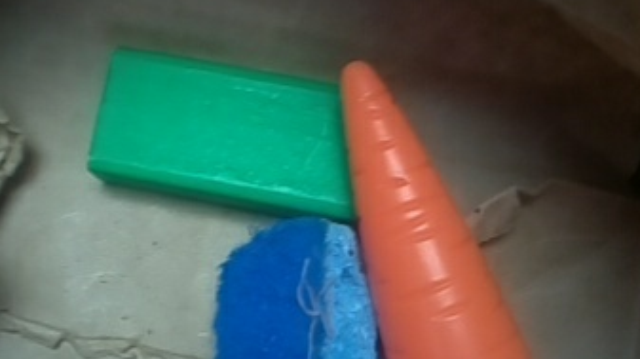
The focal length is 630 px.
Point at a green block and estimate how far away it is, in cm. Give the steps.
Location: (188, 128)
Edge pixels: (219, 201), (242, 68)
Span in pixels = √((242 − 219)² + (201 − 68)²) = 135 px
Physical span ≈ 3.1 cm
Distance from the camera = focal length × physical span ÷ span in pixels = 630 × 3.1 ÷ 135 = 14.5 cm
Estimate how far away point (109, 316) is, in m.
0.147
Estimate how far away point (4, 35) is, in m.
0.155
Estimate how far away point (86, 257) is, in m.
0.149
